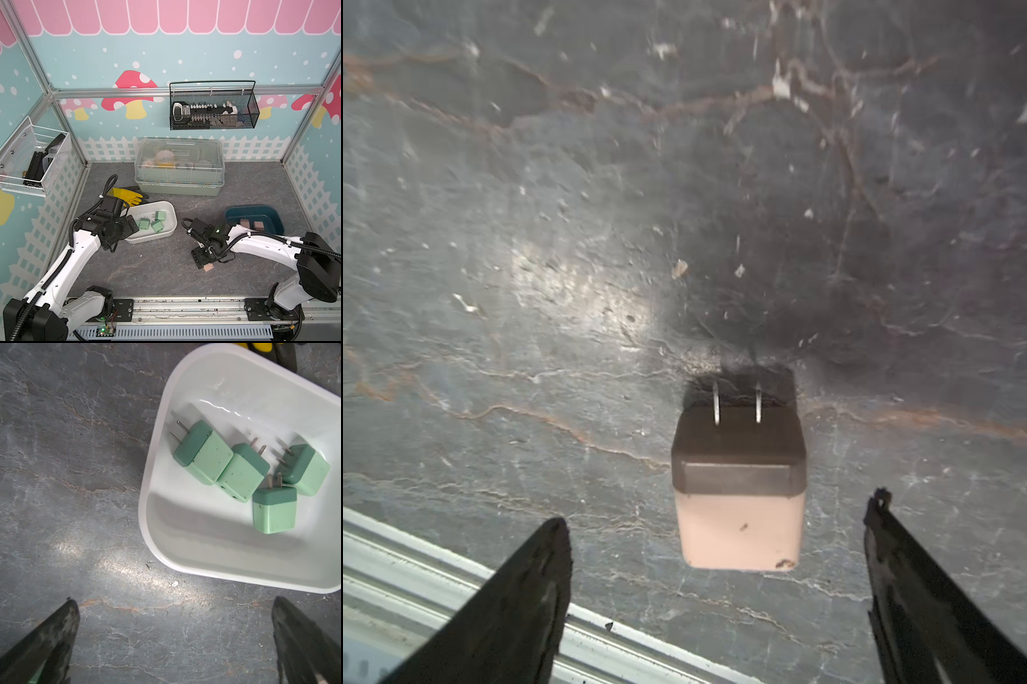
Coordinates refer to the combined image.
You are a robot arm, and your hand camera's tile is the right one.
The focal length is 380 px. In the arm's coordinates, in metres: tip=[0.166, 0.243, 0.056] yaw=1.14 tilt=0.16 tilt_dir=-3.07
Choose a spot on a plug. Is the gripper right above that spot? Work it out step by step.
Plug: pixel (738, 504)
Going straight down, the gripper lands at: (721, 487)
Offset right in the picture ≈ 0.006 m
Offset up in the picture ≈ -0.005 m
Picture right, in the arm's axes = (cos(yaw), sin(yaw)) = (cos(1.14), sin(1.14)) = (0.418, 0.909)
Picture up, in the arm's axes = (-sin(yaw), cos(yaw)) = (-0.909, 0.418)
Move = offset right × picture right + offset up × picture up = 0.006 × (0.418, 0.909) + (-0.005) × (-0.909, 0.418) = (0.007, 0.003) m
Target = tip + move = (0.166, 0.243) + (0.007, 0.003) = (0.173, 0.246) m
Length of the move = √(0.007² + 0.003²) = 0.008 m
Lined up (within 0.02 m)? 0.008 < 0.02, so yes
